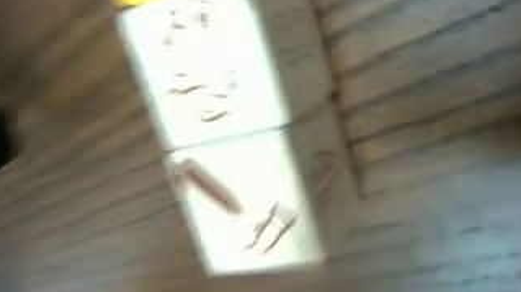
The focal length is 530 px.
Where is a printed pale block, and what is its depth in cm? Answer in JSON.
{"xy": [222, 41], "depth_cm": 10.4}
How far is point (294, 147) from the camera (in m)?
0.109
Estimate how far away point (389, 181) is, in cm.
13.2
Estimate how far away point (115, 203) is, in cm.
17.7
